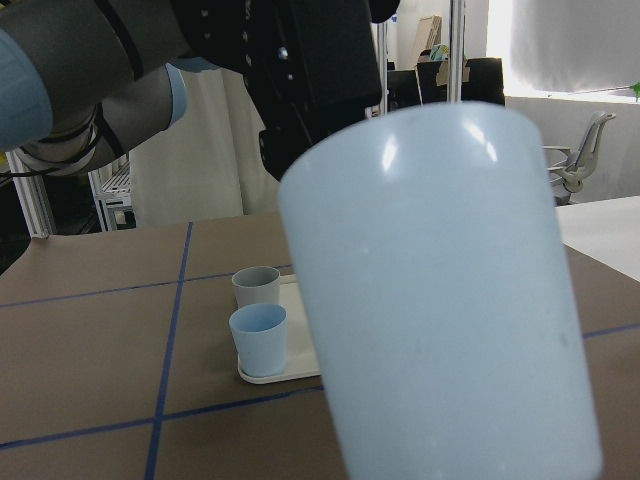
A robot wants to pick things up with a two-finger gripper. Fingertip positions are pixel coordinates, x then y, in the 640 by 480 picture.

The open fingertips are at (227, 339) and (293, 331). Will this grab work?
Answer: Yes

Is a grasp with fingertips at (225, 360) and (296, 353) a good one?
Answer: No

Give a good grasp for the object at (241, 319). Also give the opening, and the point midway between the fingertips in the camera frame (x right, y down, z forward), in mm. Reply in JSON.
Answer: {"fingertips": [[226, 341], [293, 330]], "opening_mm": 90, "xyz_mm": [-82, 132, 624]}

